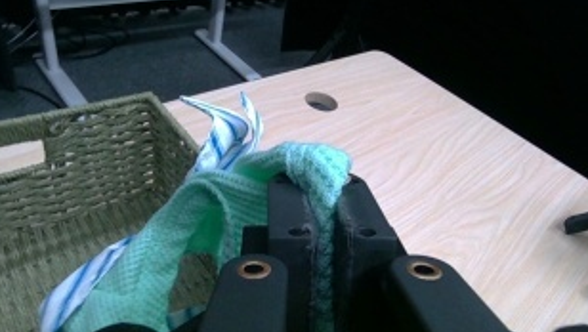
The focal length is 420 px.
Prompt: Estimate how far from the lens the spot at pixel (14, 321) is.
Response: 28.7 cm

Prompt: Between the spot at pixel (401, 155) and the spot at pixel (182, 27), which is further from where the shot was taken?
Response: the spot at pixel (182, 27)

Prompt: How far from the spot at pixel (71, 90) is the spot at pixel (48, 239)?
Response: 137.3 cm

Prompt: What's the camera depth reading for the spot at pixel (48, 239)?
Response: 34.2 cm

